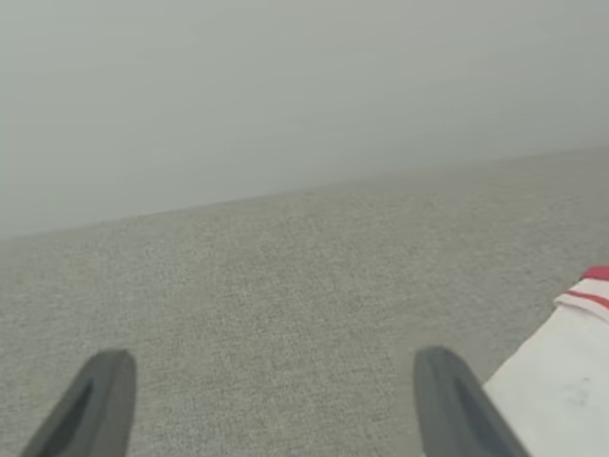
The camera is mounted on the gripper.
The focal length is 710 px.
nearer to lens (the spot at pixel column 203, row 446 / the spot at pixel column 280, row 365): The spot at pixel column 203, row 446.
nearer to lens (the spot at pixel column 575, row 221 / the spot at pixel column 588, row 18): The spot at pixel column 575, row 221.
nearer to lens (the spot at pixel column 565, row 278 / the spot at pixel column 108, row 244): The spot at pixel column 565, row 278.
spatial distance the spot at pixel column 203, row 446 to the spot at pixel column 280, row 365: 4.8 cm.
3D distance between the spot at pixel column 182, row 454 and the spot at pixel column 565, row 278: 18.2 cm.
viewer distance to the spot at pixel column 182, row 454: 23.1 cm.
